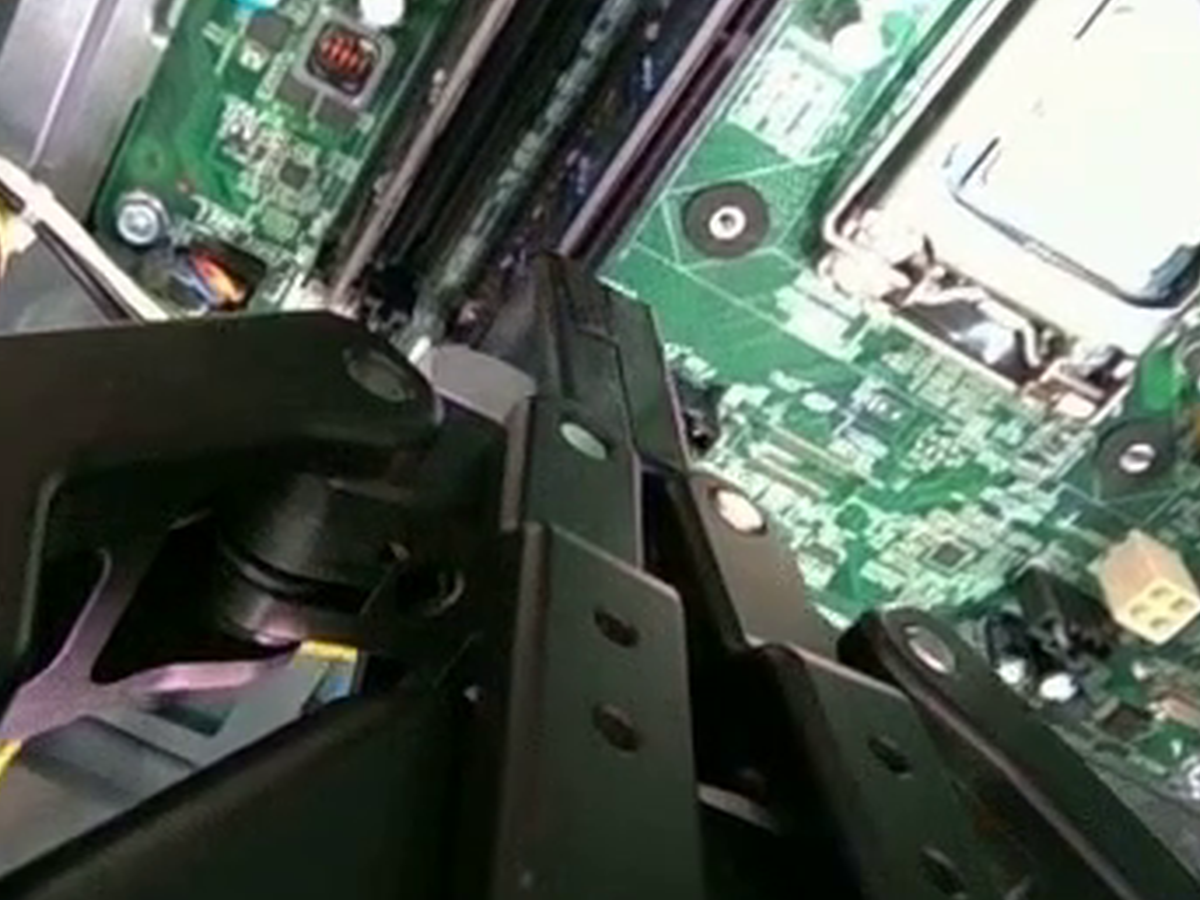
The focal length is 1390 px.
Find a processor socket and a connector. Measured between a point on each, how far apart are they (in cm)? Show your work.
Processor socket: at (1156, 68), depth ≈ 17.6 cm
Connector: at (1149, 586), depth ≈ 21.1 cm
Offset in the image plane ≈ 7.2 cm
Depth offset = 21.1 - 17.6 = 3.5 cm
Total distance = √(offset in the image plane² + depth offset²) = √(7.2² + 3.5²) = 8.0 cm
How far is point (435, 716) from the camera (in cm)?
9.0
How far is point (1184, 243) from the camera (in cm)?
18.8
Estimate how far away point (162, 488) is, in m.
0.100
